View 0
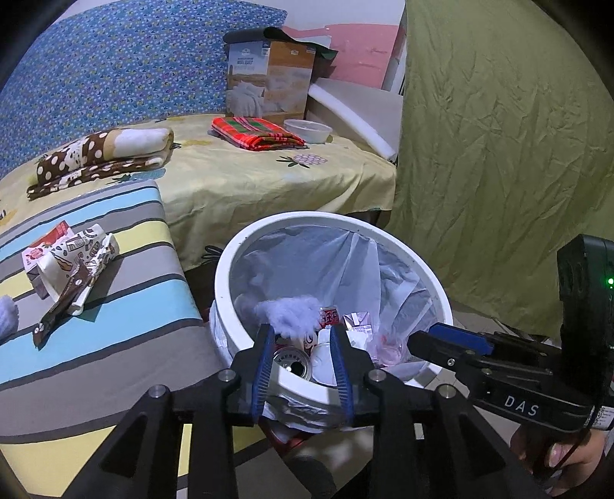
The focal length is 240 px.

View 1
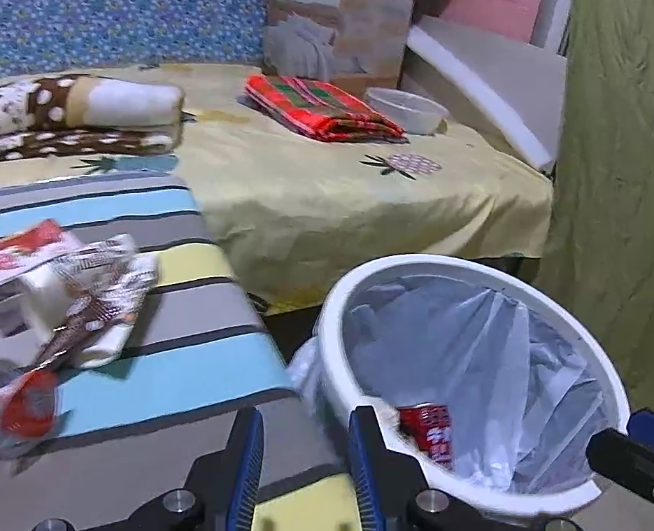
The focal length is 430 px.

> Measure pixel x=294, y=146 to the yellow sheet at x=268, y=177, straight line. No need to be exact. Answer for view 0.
14 in
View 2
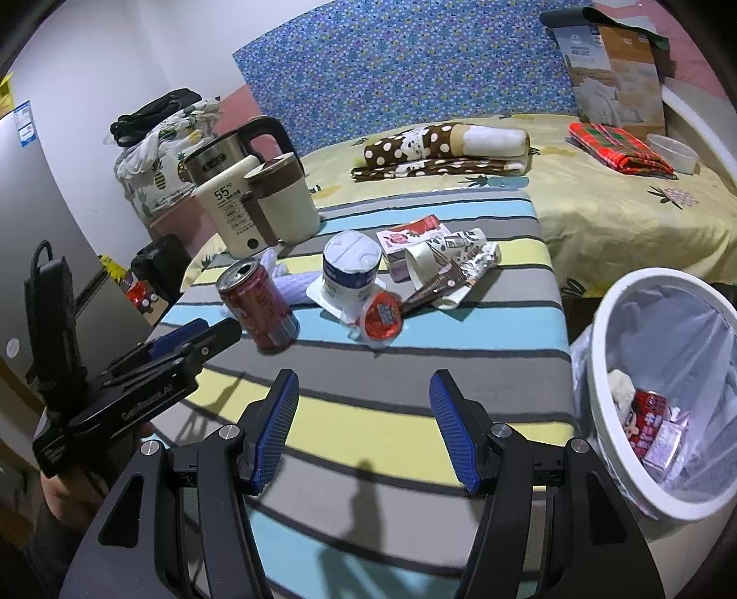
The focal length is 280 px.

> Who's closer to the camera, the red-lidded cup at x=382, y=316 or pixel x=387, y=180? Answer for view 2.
the red-lidded cup at x=382, y=316
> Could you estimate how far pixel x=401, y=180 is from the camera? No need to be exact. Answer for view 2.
28 in
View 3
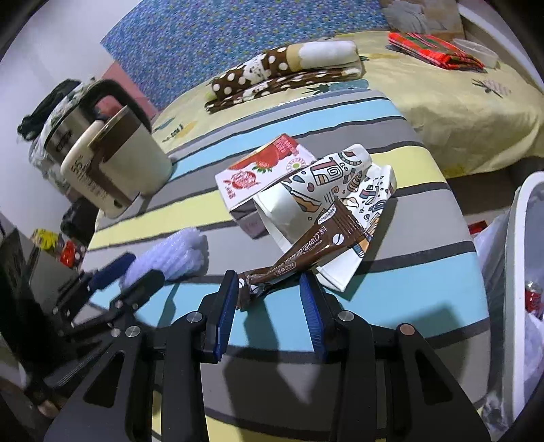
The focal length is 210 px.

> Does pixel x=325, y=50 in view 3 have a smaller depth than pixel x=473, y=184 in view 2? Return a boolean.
true
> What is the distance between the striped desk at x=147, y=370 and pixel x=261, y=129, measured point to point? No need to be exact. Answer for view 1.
28 in
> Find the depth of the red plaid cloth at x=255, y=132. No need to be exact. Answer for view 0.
28 in
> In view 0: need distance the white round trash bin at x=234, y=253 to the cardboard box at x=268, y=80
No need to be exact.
42 in
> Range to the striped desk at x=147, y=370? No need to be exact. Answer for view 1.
8 in
